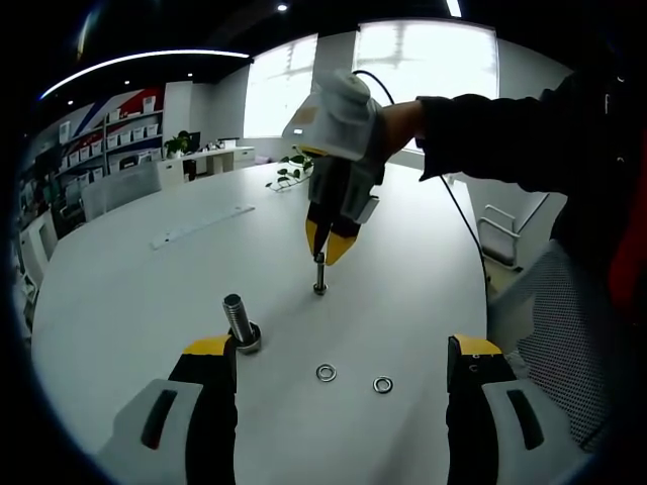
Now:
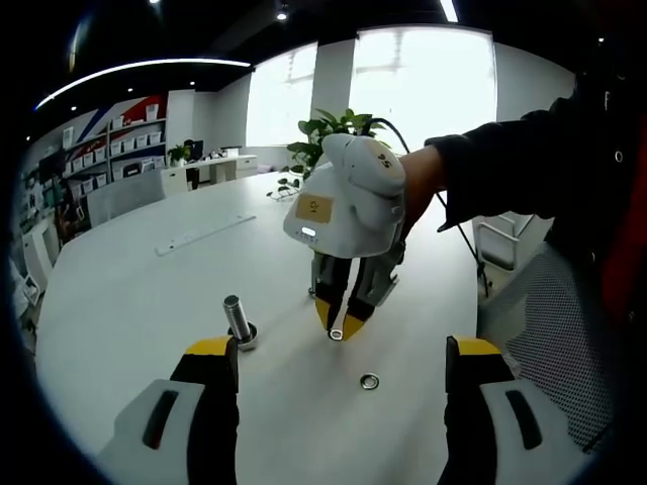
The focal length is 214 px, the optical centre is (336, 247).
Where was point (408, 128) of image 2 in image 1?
hidden
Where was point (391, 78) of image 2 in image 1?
[393, 70]
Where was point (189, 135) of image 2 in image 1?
[186, 127]
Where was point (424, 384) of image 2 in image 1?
[436, 385]
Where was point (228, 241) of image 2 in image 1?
[227, 234]
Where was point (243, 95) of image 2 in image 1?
[241, 86]
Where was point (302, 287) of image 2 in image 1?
[307, 284]
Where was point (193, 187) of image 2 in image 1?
[190, 179]
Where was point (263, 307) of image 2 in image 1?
[265, 305]
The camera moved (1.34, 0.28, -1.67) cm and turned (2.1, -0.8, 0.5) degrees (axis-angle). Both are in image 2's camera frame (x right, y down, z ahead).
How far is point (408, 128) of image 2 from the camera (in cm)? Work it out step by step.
Same point in image 1: hidden, so can't triangulate
Depth by eye ~ 205.8 cm
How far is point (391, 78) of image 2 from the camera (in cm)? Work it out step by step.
Same point in image 1: (393, 70)
Lens distortion: too large to triangulate
Depth by eye ~ 187.8 cm
